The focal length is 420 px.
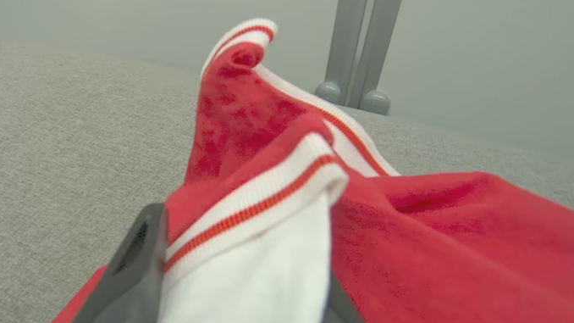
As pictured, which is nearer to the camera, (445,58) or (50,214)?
(50,214)

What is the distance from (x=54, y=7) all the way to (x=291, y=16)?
462mm

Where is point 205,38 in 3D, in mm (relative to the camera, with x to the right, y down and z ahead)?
(-133, -200, 677)

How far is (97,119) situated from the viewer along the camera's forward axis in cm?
29.4

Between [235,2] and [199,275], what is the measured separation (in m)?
0.61

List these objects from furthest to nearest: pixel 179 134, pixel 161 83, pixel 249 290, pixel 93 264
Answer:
pixel 161 83
pixel 179 134
pixel 93 264
pixel 249 290

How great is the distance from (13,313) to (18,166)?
11.2cm

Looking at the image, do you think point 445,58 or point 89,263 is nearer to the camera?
point 89,263

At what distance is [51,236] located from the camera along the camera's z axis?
0.20m

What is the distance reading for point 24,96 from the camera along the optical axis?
0.31 m

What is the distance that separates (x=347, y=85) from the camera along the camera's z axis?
66.0 cm

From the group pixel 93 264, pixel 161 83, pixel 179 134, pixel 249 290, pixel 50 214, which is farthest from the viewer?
pixel 161 83

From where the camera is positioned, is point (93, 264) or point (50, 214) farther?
point (50, 214)

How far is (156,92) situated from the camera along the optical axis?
33.9 centimetres

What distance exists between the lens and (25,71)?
1.161 feet

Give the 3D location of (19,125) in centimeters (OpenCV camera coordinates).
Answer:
(-19.6, -2.8, 27.7)

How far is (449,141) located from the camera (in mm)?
336

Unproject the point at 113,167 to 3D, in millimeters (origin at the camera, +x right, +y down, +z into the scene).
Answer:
(-110, 3, 250)

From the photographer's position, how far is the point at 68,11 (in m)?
0.72

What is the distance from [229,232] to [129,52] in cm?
73.1

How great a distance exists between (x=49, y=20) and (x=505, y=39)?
750 mm

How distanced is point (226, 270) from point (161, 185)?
16.6cm

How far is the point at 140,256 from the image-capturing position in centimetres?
8.7
